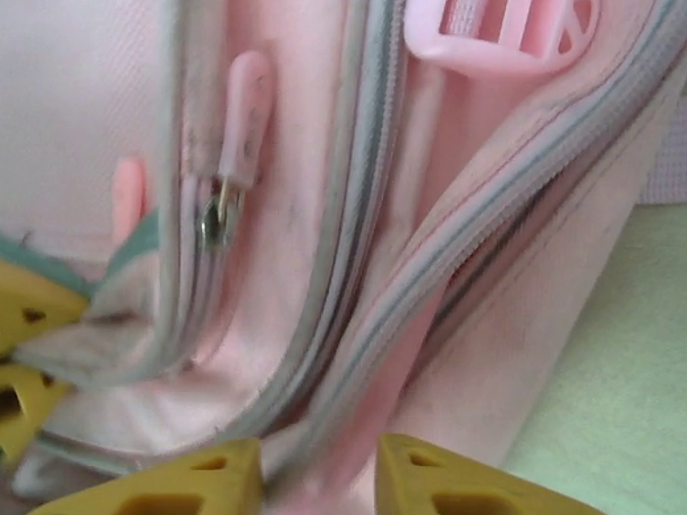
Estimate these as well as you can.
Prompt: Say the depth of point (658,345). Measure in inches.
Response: 5in

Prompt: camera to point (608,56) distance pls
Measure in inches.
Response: 4in

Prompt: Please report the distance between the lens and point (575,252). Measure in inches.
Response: 5in

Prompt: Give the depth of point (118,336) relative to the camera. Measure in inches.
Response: 5in

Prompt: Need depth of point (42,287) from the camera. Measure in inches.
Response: 6in

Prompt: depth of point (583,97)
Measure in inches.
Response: 4in

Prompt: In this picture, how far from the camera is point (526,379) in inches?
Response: 6in

